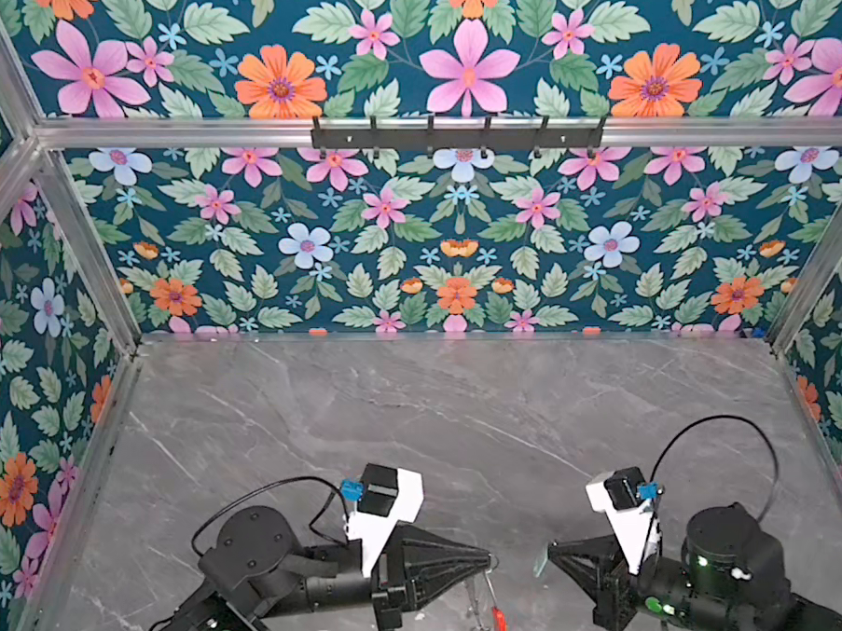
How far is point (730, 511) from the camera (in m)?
0.579
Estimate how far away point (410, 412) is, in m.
1.129
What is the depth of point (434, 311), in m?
1.229
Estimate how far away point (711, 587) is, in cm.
57.1
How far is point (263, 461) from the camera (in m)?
1.069
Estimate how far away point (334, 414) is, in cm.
112.7
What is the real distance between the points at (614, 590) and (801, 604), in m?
0.153
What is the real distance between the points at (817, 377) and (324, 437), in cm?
84.2
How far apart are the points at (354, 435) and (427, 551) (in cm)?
53.9
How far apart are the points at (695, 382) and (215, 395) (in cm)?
81.6
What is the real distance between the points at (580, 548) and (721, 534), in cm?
18.4
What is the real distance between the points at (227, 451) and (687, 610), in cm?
72.6
